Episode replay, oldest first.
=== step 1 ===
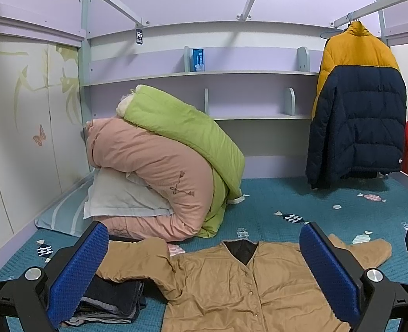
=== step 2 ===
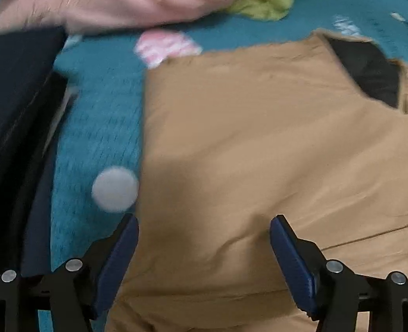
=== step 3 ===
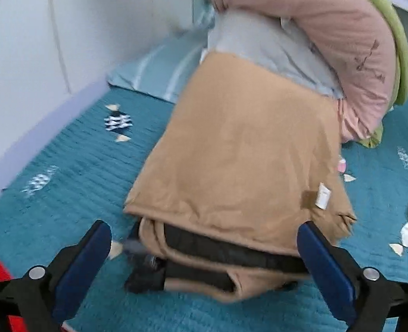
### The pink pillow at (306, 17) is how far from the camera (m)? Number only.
0.406

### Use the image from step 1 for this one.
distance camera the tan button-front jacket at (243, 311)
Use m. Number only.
0.507

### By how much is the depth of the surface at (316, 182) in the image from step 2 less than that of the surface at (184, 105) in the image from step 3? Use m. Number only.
0.107

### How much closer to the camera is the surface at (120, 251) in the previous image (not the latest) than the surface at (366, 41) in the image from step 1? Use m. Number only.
0.740

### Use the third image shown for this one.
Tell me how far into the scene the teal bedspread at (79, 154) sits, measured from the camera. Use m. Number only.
0.460

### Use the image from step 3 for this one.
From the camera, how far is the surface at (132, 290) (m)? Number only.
0.241

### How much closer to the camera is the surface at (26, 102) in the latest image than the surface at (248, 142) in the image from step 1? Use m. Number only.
0.934

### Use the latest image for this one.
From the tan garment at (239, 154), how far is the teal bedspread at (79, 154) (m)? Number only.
0.370

